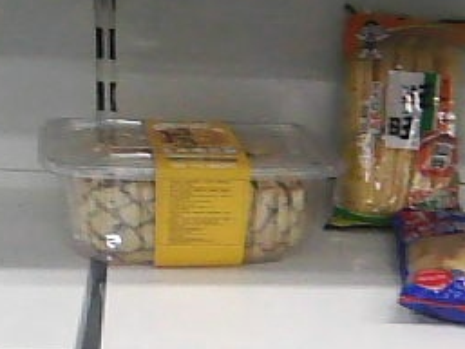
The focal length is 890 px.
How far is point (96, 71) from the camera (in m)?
0.855
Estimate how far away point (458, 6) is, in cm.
87.1
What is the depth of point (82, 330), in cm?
61.0
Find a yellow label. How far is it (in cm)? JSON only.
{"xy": [203, 163], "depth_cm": 68.3}
